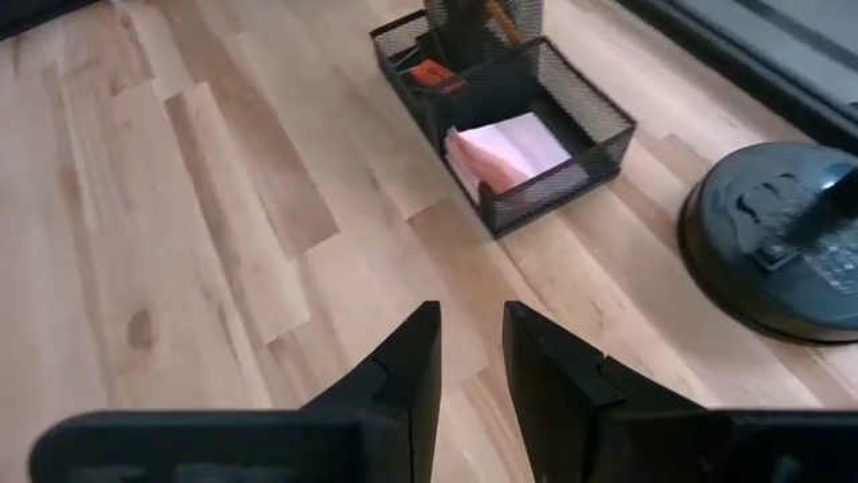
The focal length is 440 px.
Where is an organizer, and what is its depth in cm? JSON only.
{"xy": [516, 79], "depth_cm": 33.6}
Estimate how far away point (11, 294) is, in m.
0.329
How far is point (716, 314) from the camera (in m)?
0.262
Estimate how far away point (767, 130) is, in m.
0.319
